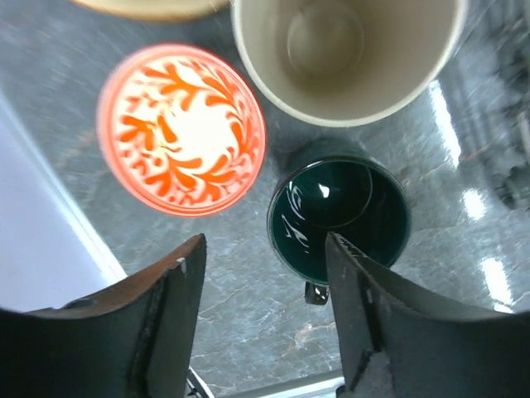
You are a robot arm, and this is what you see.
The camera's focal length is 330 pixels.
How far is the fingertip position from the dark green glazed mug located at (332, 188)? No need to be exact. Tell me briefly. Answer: Measured from the fingertips, the dark green glazed mug located at (332, 188) is 14 cm away.
